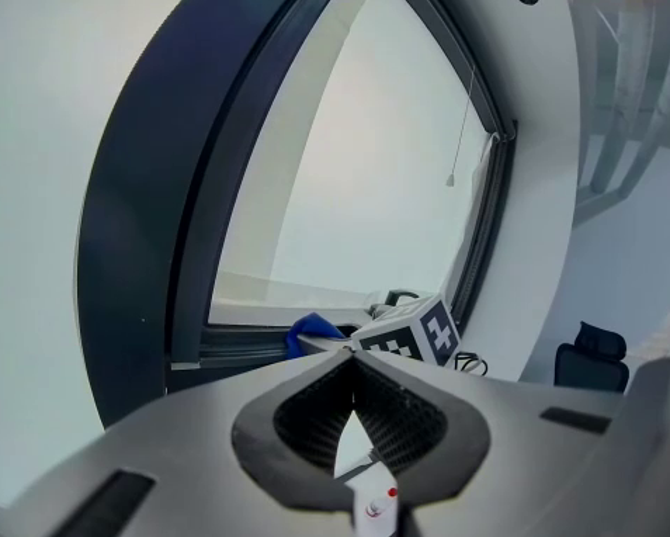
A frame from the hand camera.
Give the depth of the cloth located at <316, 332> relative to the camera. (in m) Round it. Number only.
0.28

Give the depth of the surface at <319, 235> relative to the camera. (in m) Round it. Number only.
0.35

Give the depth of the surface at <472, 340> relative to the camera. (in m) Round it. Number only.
0.70

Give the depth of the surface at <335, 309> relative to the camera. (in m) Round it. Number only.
0.42

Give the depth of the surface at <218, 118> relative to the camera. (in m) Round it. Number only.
0.15

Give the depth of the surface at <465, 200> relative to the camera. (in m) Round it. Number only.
0.63

